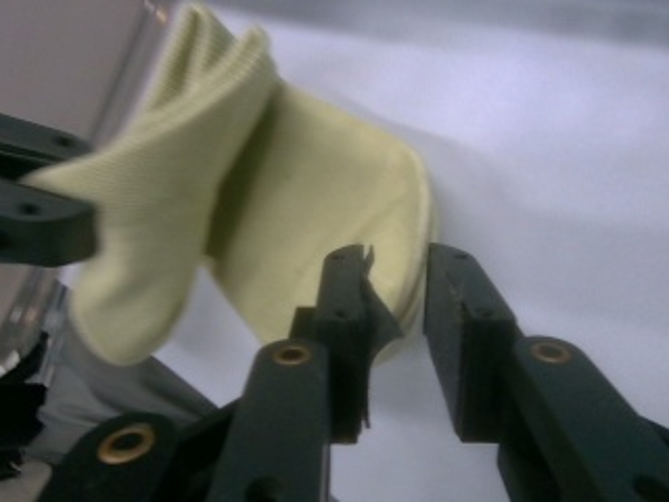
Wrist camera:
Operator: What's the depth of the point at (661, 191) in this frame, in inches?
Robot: 4.5 in
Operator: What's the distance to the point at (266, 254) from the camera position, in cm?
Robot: 16.4 cm
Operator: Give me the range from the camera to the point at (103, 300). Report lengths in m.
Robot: 0.123 m
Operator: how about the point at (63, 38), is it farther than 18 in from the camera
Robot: no
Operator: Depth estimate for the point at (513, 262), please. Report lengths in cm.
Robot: 12.9 cm
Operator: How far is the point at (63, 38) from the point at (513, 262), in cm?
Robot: 27.8 cm
